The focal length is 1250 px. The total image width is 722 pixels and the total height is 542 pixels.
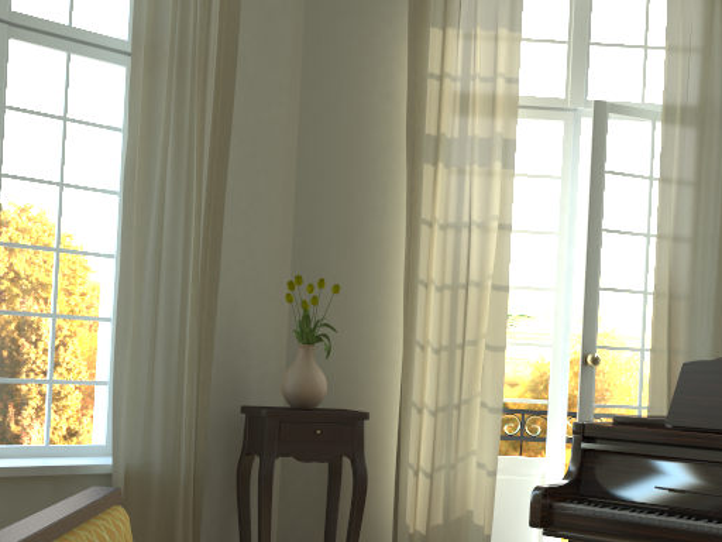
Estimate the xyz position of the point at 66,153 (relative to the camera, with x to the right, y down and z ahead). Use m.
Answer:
(-1.30, -0.52, 5.63)

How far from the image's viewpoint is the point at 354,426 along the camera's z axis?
5.68 m

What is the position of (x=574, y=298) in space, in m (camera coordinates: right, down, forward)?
(2.31, 0.30, 13.43)

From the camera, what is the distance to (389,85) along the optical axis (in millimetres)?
6183

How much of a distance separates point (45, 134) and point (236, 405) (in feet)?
4.87

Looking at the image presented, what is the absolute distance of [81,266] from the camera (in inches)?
223

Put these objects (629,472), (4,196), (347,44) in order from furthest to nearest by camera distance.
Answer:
(347,44) > (4,196) > (629,472)

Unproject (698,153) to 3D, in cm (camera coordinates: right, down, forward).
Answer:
(161, -56, 595)

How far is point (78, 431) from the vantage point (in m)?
5.64

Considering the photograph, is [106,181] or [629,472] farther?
[106,181]

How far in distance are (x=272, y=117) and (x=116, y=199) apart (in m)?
0.85

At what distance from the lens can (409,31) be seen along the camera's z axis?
601 centimetres

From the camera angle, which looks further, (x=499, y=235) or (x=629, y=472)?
(x=499, y=235)

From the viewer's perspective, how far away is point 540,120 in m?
6.49

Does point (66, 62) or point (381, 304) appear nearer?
point (66, 62)

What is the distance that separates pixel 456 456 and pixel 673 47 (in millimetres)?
2217

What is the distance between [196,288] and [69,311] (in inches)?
23.8

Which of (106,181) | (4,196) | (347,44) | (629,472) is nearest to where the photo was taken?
(629,472)

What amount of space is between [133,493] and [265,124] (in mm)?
1854

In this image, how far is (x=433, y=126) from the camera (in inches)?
235

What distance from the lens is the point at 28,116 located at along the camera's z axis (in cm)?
551

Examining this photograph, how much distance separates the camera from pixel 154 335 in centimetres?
535

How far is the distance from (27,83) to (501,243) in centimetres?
225
